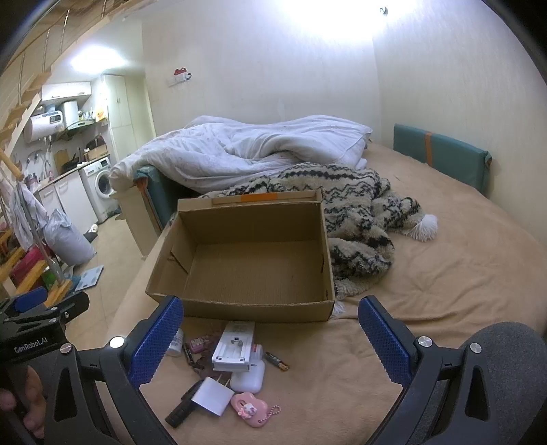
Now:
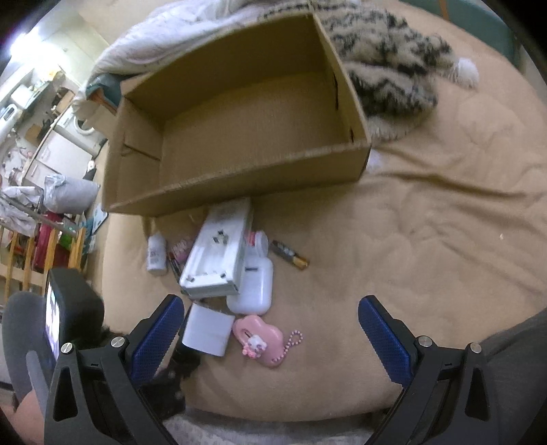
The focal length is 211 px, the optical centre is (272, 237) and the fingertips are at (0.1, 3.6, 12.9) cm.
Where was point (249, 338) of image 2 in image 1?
[244, 405]
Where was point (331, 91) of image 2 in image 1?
[320, 259]
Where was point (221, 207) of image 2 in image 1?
[236, 324]
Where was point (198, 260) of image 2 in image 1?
[223, 350]
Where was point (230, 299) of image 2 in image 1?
[234, 380]
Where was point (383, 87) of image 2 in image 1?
[354, 258]
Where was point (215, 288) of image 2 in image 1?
[235, 365]
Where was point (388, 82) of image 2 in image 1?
[359, 254]
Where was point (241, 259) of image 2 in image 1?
[250, 355]
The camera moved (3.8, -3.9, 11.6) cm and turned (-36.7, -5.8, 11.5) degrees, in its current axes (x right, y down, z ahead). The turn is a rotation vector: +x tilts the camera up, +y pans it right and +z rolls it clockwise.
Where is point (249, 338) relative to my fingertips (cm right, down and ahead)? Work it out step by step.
Same point in image 1: (244, 405)
Lens distortion: too large to triangulate
Estimated depth ≈ 16.9 cm
Right of the camera ≈ -2.0 cm
Down from the camera ≈ 8.8 cm
From the fingertips = (right, down, depth) - fingertips = (-2.0, 8.8, 16.9) - (0.1, 3.6, 12.9) = (-2.1, 5.2, 4.0) cm
Between the fingers? no
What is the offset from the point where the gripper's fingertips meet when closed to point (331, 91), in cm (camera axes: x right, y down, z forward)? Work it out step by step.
Same point in image 1: (320, 259)
Lens distortion: too large to triangulate
Estimated depth ≈ 20.9 cm
Right of the camera ≈ 7.3 cm
Down from the camera ≈ -18.1 cm
From the fingertips = (right, down, depth) - fingertips = (7.3, -18.1, 20.9) - (0.1, 3.6, 12.9) = (7.2, -21.7, 8.0) cm
Between the fingers? no
